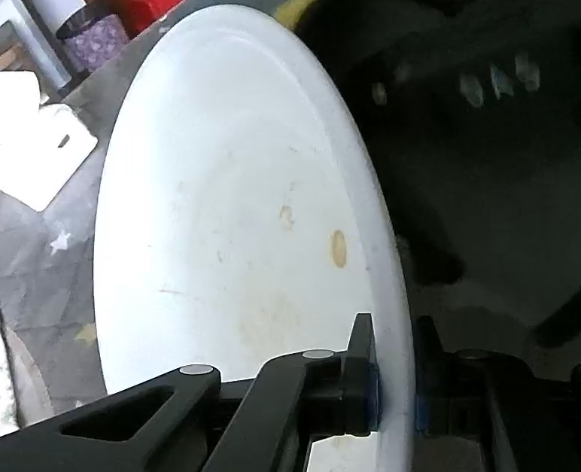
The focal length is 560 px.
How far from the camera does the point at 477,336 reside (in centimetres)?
23.4

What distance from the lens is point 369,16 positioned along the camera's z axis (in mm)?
151

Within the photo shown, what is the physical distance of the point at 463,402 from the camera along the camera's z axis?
95mm

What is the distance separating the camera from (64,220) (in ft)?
1.40

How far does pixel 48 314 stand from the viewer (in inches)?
14.31

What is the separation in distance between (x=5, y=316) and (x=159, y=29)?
367mm

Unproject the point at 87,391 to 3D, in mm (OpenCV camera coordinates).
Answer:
(-121, 91, 306)

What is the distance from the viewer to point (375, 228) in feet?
0.32

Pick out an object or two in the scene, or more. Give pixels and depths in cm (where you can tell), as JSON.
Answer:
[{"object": "desk", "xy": [19, 271], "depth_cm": 41.1}, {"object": "white bowl", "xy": [230, 212]}]

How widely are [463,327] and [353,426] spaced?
6.10 inches

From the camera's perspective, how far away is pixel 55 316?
0.36 meters

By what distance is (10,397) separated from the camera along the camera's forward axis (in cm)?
33.0

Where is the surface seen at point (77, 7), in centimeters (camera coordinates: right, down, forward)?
(-89.2, -88.6, 202.5)

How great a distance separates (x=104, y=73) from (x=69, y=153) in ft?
0.53
